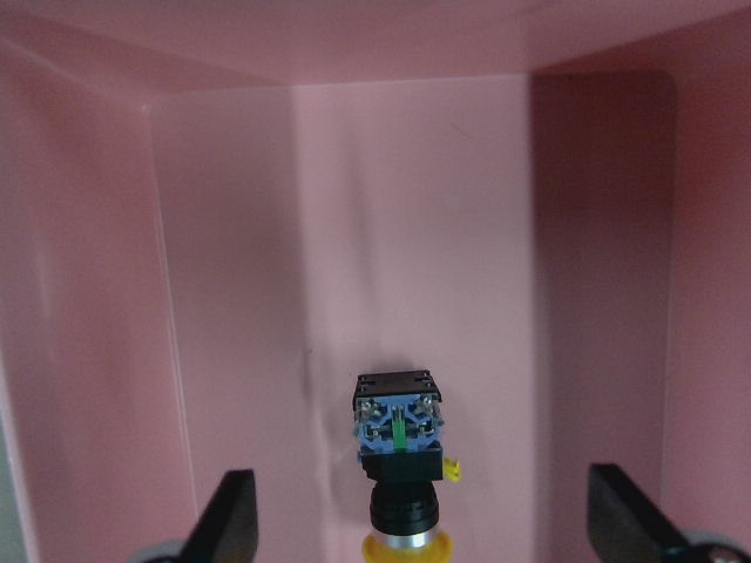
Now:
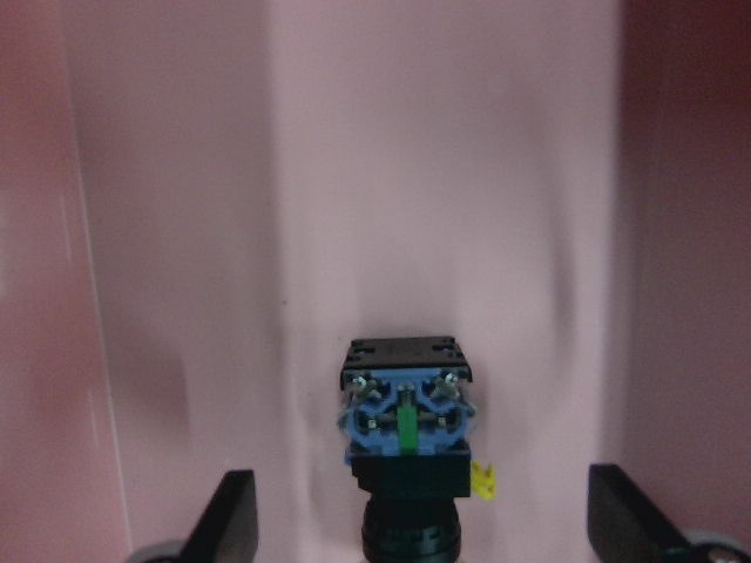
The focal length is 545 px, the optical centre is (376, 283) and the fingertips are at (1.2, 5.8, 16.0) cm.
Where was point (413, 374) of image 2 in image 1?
[402, 398]
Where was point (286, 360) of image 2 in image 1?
[312, 390]
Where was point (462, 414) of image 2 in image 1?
[435, 424]
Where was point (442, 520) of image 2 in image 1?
[425, 496]
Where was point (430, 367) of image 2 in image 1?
[413, 394]
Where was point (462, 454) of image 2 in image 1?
[436, 451]
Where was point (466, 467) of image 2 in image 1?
[439, 460]
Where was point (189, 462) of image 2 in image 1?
[242, 461]
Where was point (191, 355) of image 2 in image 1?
[244, 385]
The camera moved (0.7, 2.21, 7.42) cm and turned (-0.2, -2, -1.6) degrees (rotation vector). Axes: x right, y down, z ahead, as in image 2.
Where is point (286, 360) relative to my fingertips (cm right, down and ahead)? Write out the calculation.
Match in image 1: (312, 390)
Lens distortion: small
With the camera's turn undone = (312, 390) rotated by (0.2, 2, 1.6) degrees = (328, 386)
Parallax in x = 328 - 286 = 42 px
Pixels from centre = 328 - 376 = -48 px
Depth = (focal length * move right - pixels from centre * move ahead) / parallax = (545 * 0.7 - (-48) * 7.42) / 42 = (381.5 - (-356.16)) / 42 = 737.66 / 42 = 17.6 cm
Right of the camera = (x - centre x) * depth / focal length = (286 - 376) * 17.6 / 545 = -2.9 cm
Down from the camera = (y - centre y) * depth / focal length = (360 - 283) * 17.6 / 545 = 2.5 cm
Offset = (right, down, depth) - fingertips = (-2.9, 2.5, 17.6) - (1.2, 5.8, 16.0) = (-4.1, -3.3, 1.6) cm
Would the fingertips close on that exact spot? no
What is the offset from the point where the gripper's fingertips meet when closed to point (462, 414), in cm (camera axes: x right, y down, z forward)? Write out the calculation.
Match in image 1: (435, 424)
Lens distortion: small
With the camera's turn undone = (435, 424) rotated by (0.2, 2, 1.6) degrees = (450, 424)
Parallax in x = 450 - 462 = -12 px
Pixels from centre = 450 - 376 = 74 px
Depth = (focal length * move right - pixels from centre * move ahead) / parallax = (545 * 0.7 - 74 * 7.42) / (-12) = (381.5 - 549.08) / (-12) = -167.58 / (-12) = 14.0 cm
Right of the camera = (x - centre x) * depth / focal length = (462 - 376) * 14.0 / 545 = 2.2 cm
Down from the camera = (y - centre y) * depth / focal length = (414 - 283) * 14.0 / 545 = 3.4 cm
Offset = (right, down, depth) - fingertips = (2.2, 3.4, 14.0) - (1.2, 5.8, 16.0) = (1.0, -2.4, -2.0) cm
Would the fingertips close on that exact spot? no
